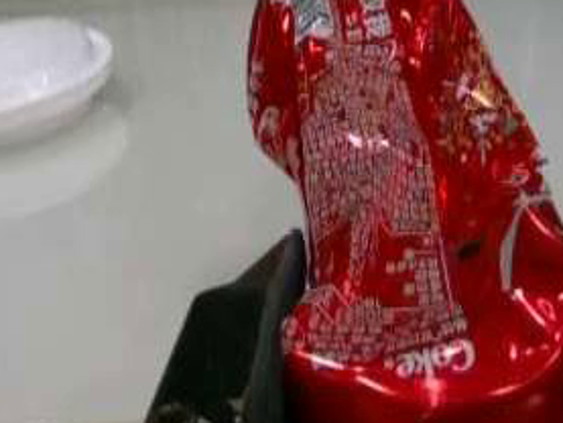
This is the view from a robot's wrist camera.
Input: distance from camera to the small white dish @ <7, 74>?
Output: Roughly 35.7 centimeters from the viewpoint.
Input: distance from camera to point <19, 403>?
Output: Roughly 18.7 centimeters from the viewpoint.
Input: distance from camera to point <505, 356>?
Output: Roughly 10.5 centimeters from the viewpoint.
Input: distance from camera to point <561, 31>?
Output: Roughly 34.0 centimeters from the viewpoint.
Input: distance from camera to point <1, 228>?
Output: Roughly 25.9 centimeters from the viewpoint.
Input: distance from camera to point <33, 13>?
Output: Roughly 46.6 centimeters from the viewpoint.
